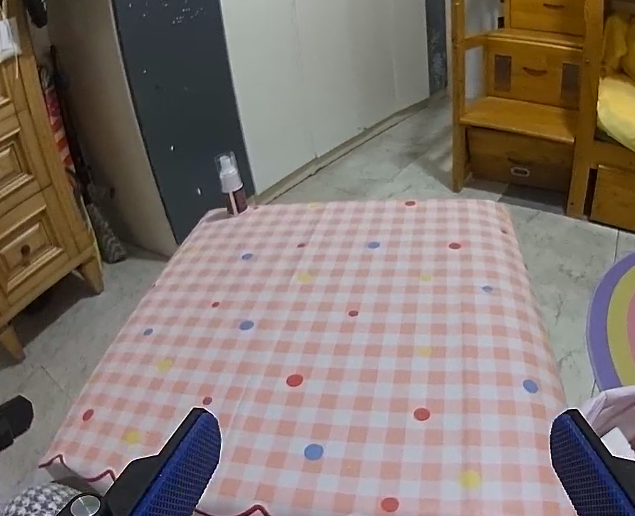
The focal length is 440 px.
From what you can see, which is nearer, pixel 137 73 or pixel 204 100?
pixel 137 73

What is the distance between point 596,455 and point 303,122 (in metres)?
1.759

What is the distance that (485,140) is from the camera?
4.854ft

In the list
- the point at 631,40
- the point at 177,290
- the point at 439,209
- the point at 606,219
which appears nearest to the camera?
the point at 177,290

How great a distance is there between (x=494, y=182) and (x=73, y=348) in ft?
5.139

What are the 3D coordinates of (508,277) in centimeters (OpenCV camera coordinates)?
(21.0, 2.0, 45.3)

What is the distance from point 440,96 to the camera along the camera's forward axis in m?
2.671

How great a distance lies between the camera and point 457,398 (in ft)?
1.067

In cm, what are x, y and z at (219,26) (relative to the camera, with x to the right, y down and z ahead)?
(-33.9, -74.6, 125.8)

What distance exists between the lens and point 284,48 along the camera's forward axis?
1.526 meters

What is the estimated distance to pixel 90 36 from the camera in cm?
108.9

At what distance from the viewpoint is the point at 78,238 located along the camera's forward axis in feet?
4.070

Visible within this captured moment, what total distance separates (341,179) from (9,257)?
1274 mm

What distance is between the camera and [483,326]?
387 mm

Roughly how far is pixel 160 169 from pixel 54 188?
34.1cm

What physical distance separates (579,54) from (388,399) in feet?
5.176

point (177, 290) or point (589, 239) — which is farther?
point (589, 239)

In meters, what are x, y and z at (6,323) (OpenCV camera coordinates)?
(-0.948, 0.165, 1.073)

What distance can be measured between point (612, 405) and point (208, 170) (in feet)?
4.271

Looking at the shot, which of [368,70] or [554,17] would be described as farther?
[368,70]

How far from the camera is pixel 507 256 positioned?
0.489 meters

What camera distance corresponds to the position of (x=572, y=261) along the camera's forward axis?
3.638 feet

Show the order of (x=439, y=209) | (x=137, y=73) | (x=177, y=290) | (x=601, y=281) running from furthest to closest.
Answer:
1. (x=137, y=73)
2. (x=601, y=281)
3. (x=439, y=209)
4. (x=177, y=290)
